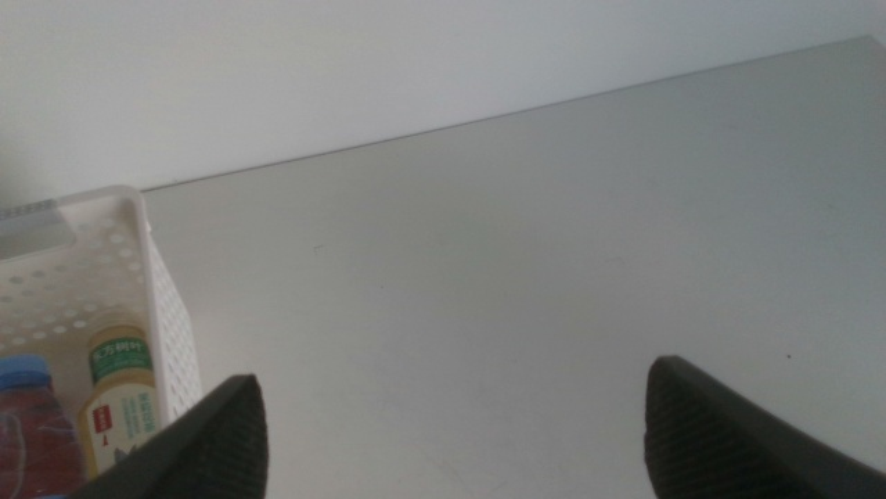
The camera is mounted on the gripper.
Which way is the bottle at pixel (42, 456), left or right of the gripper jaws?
left
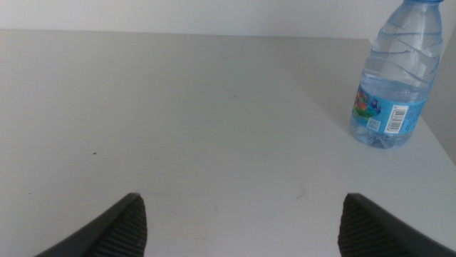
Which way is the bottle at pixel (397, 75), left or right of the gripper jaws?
right
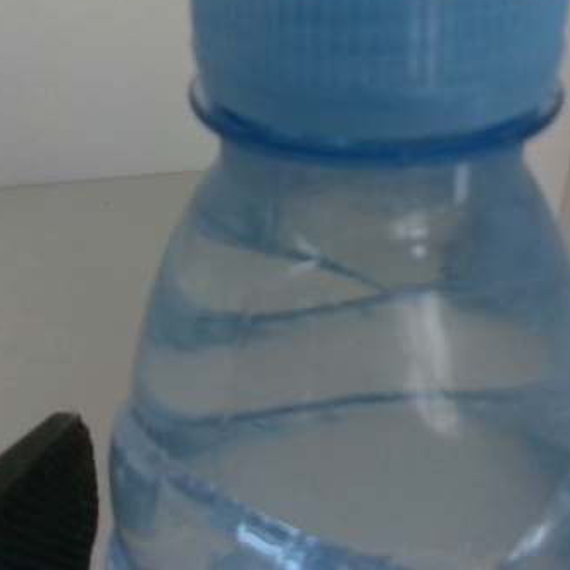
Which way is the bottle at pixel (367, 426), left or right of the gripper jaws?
right
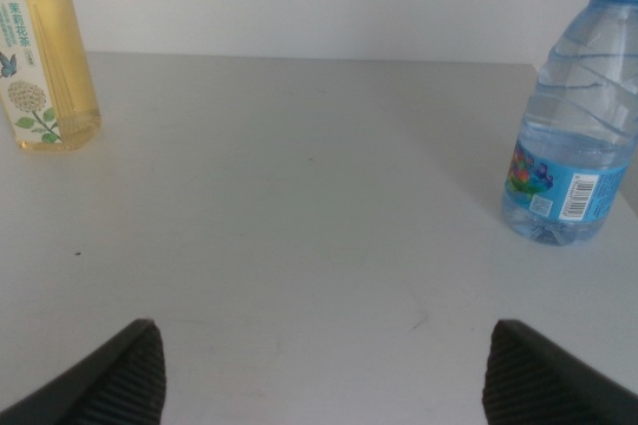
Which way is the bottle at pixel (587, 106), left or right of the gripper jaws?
right
